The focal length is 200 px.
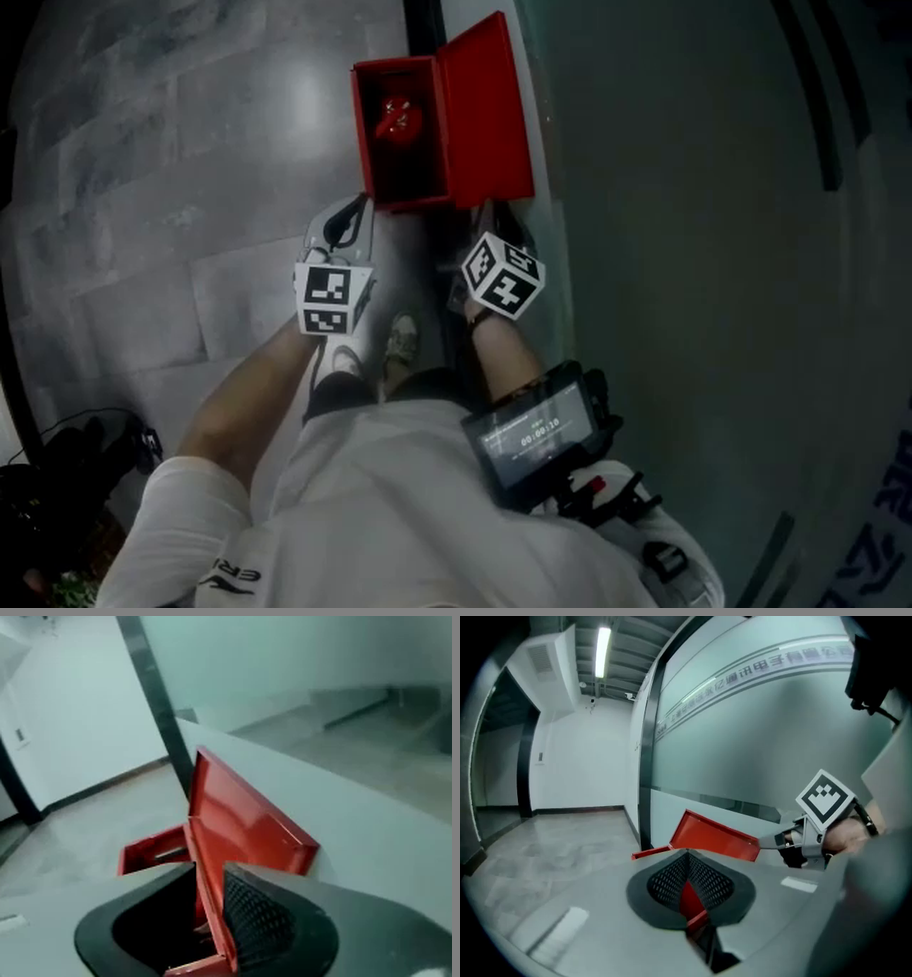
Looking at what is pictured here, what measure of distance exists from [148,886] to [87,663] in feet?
11.207

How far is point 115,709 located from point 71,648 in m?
1.194

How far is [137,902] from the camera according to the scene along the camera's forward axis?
67mm

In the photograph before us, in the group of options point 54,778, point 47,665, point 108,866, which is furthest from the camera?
point 54,778

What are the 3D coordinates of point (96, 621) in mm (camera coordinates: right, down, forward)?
(-1859, -2505, 1818)

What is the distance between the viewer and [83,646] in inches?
75.84

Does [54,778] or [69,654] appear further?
[54,778]

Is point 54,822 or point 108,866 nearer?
point 108,866

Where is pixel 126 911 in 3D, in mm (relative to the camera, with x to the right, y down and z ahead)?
(-35, 43, 62)

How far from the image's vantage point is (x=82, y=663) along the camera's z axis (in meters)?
2.034

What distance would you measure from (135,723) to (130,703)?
31.0cm

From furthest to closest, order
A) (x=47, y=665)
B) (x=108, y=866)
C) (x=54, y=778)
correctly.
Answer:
(x=54, y=778), (x=47, y=665), (x=108, y=866)

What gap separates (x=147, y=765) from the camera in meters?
2.986

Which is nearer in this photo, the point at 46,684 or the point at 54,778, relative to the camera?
the point at 46,684

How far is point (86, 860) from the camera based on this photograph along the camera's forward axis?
1.441 meters

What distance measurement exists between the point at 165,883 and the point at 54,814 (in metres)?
3.767

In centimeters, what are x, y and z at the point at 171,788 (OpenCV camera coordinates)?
(-67.3, -9.6, 233.6)

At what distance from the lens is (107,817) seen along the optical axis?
2046 mm

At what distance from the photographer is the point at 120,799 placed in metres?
2.419

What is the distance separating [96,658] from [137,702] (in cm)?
93.0

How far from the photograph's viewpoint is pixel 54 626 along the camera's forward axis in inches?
64.02

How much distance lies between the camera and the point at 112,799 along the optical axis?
2.500 m

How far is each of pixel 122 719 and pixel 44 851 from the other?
6.884 feet
